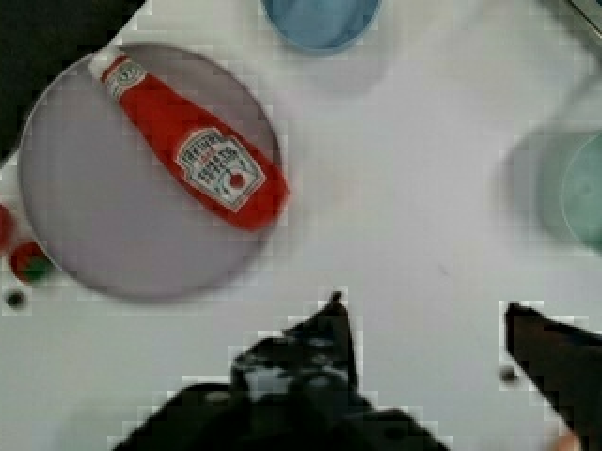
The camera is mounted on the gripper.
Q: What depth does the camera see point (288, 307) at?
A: 0.569 m.
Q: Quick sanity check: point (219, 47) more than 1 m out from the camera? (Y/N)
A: N.
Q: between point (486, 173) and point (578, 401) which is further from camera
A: Point (486, 173).
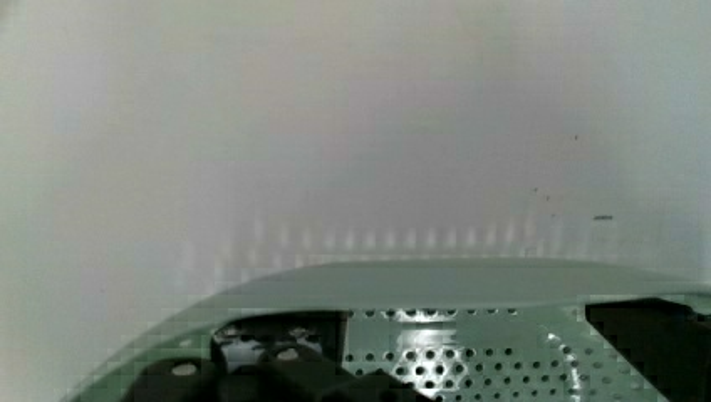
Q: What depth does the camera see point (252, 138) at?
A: 0.194 m.
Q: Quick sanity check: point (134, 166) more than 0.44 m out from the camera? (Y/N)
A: N.
